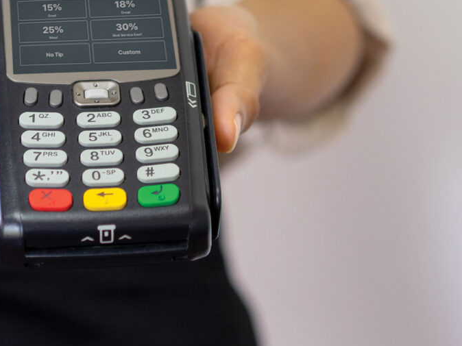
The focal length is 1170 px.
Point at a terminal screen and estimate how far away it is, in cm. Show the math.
Pixel: (90, 31)
Edges: (12, 32), (171, 31)
Span in the image = √((171 − 12)² + (32 − 31)²) = 159 px
Physical span ≈ 6.8 cm
Depth = focal length × physical span ÷ span in the image = 1170 × 6.8 ÷ 159 = 50.0 cm
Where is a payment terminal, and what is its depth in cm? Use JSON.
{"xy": [97, 115], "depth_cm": 47.6}
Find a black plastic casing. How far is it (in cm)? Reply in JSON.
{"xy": [80, 223], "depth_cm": 44.4}
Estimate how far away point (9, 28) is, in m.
0.496
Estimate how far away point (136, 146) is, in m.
0.471
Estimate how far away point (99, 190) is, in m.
0.455
